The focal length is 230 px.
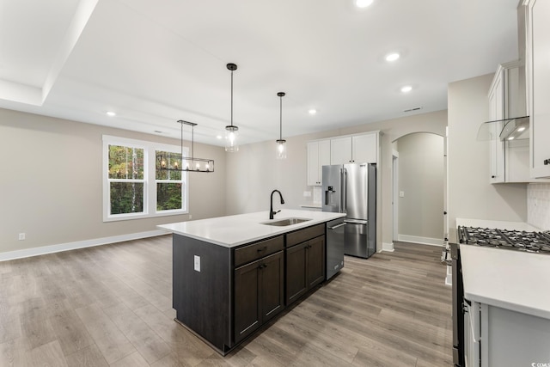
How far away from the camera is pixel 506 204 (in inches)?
106

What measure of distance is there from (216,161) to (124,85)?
4500 millimetres

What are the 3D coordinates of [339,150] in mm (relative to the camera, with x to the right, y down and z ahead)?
(1377, -702, 4902)

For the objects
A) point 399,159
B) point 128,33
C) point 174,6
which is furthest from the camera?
point 399,159

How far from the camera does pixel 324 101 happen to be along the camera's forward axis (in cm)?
371

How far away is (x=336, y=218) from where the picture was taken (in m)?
3.38

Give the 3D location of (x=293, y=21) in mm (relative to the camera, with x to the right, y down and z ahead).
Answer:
(154, -1350, 1895)

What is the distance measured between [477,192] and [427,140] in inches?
112

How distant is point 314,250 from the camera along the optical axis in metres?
2.87

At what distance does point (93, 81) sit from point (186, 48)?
1.67 meters

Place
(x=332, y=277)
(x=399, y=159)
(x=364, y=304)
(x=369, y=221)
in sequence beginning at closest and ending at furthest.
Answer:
(x=364, y=304)
(x=332, y=277)
(x=369, y=221)
(x=399, y=159)

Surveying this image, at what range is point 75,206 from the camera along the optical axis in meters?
4.82

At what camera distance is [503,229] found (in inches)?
90.9

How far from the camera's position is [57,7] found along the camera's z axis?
6.73 ft

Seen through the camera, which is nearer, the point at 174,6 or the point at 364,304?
the point at 174,6

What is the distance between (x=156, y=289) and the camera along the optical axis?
3006mm

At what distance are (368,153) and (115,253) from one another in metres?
5.37

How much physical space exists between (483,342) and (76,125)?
6655 mm

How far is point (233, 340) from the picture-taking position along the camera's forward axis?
5.97 feet

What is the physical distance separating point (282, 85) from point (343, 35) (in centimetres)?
116

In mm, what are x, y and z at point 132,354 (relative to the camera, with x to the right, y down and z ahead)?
(-1145, 1376, 1835)

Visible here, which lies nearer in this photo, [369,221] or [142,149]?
[369,221]

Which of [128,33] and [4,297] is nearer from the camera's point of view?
[128,33]
